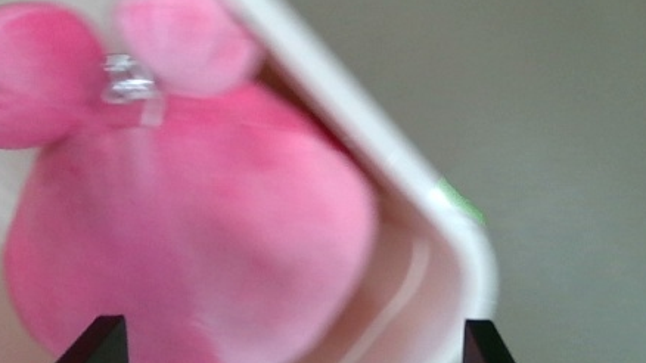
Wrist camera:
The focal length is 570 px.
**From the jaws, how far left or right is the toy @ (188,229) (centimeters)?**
6 centimeters left

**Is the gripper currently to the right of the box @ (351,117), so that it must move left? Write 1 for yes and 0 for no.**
0

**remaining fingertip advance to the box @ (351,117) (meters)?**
approx. 0.11 meters

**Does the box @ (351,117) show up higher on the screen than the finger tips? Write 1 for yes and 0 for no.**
1

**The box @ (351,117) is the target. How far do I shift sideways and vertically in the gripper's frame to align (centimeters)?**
2 centimeters right; 5 centimeters up

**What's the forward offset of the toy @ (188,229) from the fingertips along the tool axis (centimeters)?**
approx. 9 centimeters

